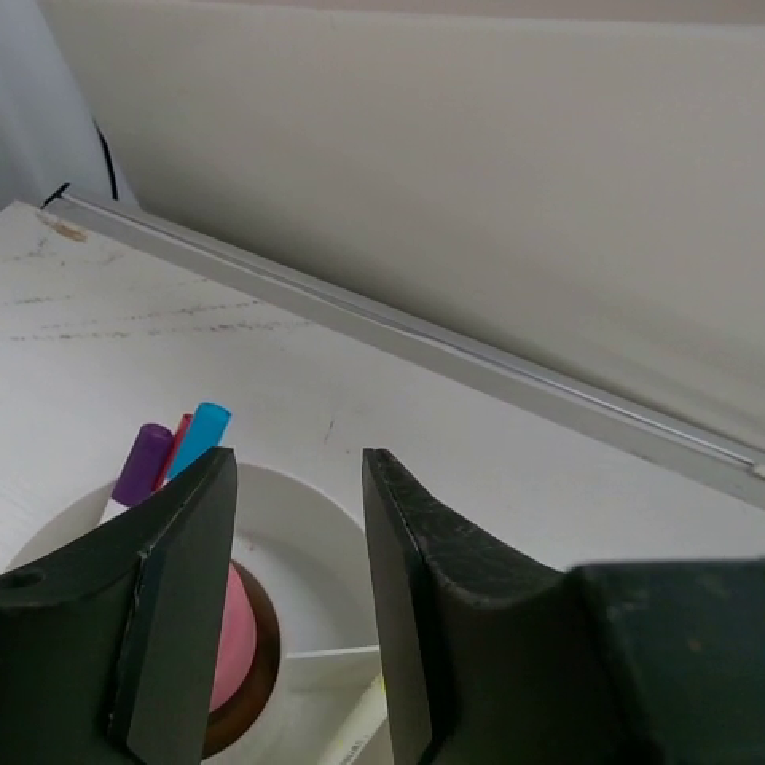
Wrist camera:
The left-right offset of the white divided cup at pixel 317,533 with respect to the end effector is 0.4 centimeters right.
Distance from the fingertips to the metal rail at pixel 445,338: 27.5 centimeters.
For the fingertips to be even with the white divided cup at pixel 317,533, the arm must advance 2.9 centimeters.
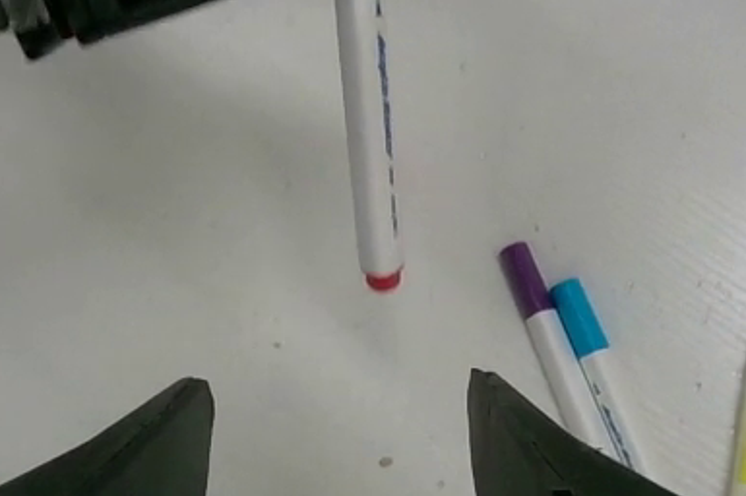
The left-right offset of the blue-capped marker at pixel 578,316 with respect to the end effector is 8.8 centimeters right.
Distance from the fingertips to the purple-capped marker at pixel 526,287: 17.2 centimeters.
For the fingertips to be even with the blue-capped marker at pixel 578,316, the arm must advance 10.2 centimeters.
